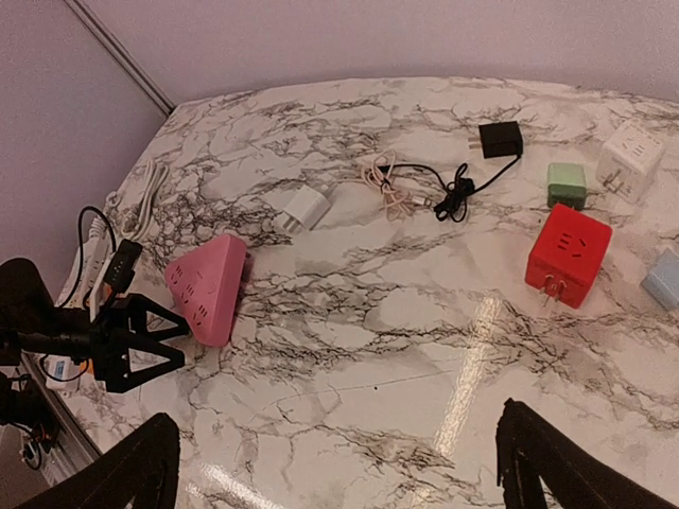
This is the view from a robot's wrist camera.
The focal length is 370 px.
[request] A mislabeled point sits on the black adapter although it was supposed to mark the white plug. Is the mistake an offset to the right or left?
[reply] Right
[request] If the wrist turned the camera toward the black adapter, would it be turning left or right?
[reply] Right
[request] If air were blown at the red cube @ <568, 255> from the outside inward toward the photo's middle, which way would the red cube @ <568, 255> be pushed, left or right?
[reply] Left
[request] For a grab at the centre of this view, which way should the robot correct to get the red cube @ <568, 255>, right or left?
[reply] Right
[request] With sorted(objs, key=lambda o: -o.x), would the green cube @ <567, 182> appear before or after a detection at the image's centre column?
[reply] Before
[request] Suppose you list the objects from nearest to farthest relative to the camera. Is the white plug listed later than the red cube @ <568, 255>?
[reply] Yes
